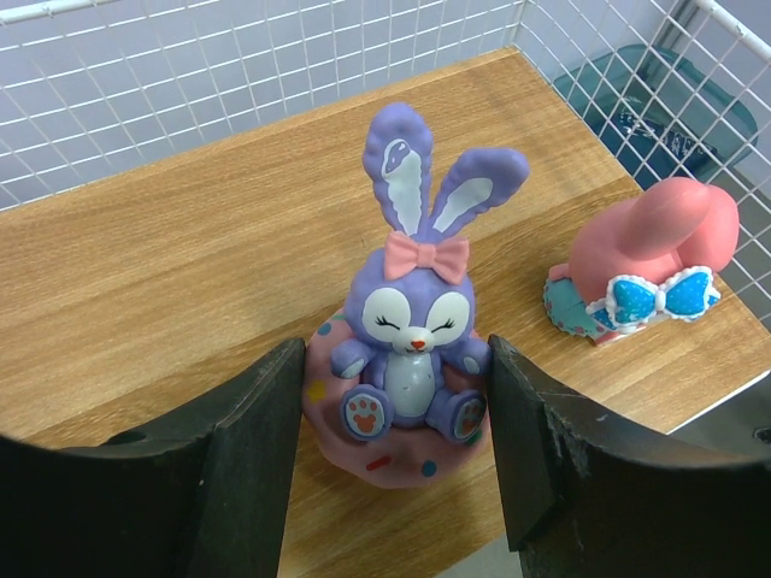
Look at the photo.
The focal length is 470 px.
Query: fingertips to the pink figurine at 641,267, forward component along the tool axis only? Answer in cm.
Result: 0.7 cm.
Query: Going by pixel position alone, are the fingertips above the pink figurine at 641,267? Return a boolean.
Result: False.
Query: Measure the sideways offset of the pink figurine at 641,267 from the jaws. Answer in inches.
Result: Right 2.7 in.
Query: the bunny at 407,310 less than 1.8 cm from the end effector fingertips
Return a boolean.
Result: False
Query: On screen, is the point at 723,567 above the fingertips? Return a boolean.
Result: False.
